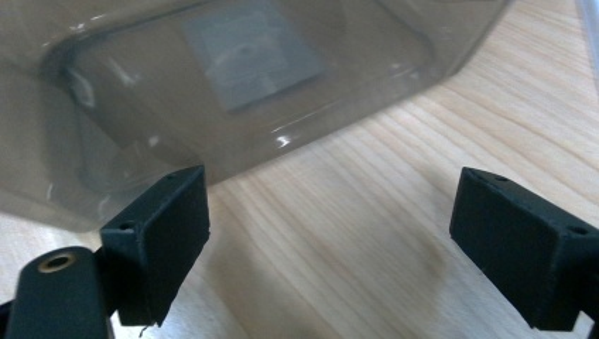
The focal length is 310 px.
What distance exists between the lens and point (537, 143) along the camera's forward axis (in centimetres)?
12.7

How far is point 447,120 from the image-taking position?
13.3cm

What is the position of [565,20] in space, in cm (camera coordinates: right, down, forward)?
(14.3, -8.0, 16.4)

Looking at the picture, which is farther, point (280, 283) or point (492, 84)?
point (492, 84)

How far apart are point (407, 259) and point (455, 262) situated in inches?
0.64

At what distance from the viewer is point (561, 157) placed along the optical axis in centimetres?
12.3

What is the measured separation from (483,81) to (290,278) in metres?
0.126

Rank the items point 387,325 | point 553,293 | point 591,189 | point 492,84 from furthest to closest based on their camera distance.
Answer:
1. point 492,84
2. point 591,189
3. point 387,325
4. point 553,293

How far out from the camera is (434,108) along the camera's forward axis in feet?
0.448

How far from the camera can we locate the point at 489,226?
0.077 m

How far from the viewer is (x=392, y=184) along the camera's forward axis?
0.119m

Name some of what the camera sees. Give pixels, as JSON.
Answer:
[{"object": "bin", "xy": [233, 85]}]

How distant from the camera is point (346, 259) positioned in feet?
0.345

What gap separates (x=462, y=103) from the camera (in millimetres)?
138

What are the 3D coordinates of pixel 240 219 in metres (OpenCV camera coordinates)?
(-0.021, 0.019, 0.113)

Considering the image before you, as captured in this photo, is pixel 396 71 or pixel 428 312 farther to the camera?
pixel 396 71

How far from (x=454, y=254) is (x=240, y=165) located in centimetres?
8.5

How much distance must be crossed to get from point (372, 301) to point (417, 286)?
0.016 metres
